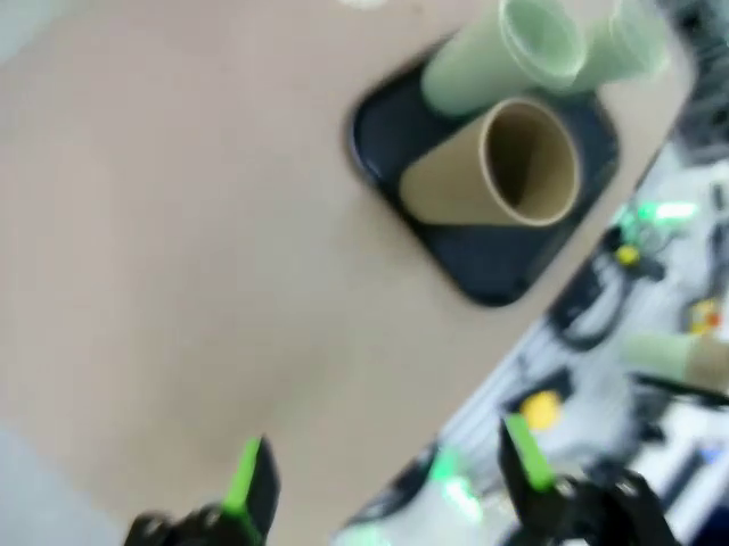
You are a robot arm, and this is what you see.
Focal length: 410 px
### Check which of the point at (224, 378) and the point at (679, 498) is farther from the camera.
point at (679, 498)

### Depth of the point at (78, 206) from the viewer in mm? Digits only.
302

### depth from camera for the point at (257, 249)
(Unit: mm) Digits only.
355

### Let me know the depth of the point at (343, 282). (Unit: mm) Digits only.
380

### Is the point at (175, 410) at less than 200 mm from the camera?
no

